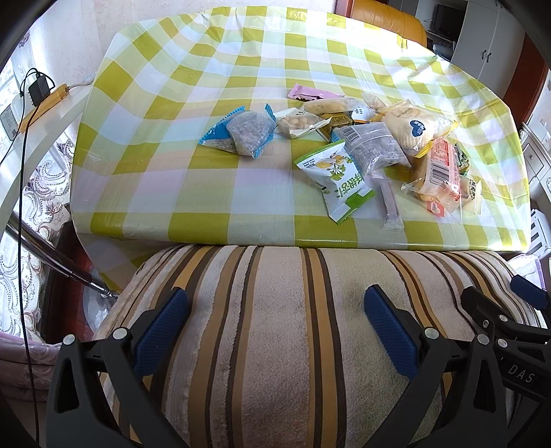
- depth at the surface at 225,243: 17.9 cm
- 3D dist the green-and-white checked tablecloth at 172,192 to the thin stick pack at 391,203: 22.3 cm
- measured distance the green-and-white packet at 339,181 to the red-and-white bread pack at 439,172: 12.1 cm
- dist the surface at 380,162 to the surface at 259,230: 14.7 cm
- the green-and-white packet at 339,181 distance from viewpoint: 17.7 cm
- distance camera to the red-and-white bread pack at 439,172: 17.2 cm
